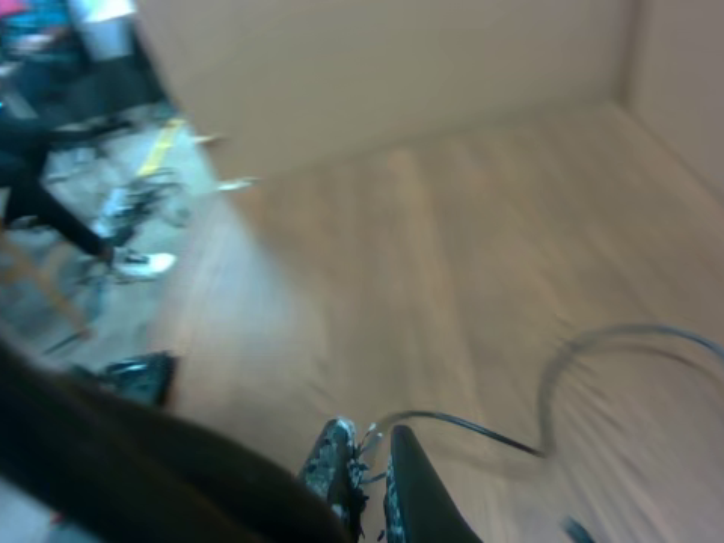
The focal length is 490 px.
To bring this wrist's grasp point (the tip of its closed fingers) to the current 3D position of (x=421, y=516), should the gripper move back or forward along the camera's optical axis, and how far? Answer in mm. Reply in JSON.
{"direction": "back", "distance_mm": 35}

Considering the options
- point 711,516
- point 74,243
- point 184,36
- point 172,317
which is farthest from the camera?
point 74,243

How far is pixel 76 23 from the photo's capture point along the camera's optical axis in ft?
9.862

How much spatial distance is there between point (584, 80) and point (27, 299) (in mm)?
2189

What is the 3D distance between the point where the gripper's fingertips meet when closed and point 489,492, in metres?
0.393

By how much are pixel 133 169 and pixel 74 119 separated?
0.542m

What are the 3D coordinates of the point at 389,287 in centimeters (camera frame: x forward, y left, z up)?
(65.4, -3.8, -2.1)

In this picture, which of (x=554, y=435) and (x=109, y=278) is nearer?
(x=554, y=435)

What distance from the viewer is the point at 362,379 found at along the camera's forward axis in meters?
0.557

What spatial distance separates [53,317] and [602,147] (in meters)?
2.222

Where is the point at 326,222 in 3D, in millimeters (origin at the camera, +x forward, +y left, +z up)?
(796, 56, 79)

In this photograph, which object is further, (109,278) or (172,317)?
(109,278)

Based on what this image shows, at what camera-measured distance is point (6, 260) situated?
6.097 feet

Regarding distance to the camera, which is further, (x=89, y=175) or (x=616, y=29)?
(x=89, y=175)

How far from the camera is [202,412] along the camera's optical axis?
57.7 cm

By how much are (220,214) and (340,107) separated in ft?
0.936

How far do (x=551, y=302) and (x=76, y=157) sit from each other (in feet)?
11.119

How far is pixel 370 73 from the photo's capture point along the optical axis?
82.9cm

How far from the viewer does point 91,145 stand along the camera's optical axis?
10.817 feet

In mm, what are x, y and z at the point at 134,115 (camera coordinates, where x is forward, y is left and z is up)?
(3766, 1717, 1185)

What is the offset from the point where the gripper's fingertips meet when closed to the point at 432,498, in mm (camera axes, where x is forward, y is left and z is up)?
(-30, -5, 4)

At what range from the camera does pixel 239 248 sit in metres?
0.799

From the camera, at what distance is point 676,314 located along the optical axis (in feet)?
1.699

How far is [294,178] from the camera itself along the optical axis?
3.023ft

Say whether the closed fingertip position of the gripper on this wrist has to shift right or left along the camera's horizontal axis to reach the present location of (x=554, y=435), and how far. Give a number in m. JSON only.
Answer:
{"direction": "right", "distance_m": 0.179}

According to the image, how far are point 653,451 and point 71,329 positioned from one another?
227.8 centimetres

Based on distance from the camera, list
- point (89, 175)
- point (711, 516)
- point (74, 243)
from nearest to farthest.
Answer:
point (711, 516), point (74, 243), point (89, 175)
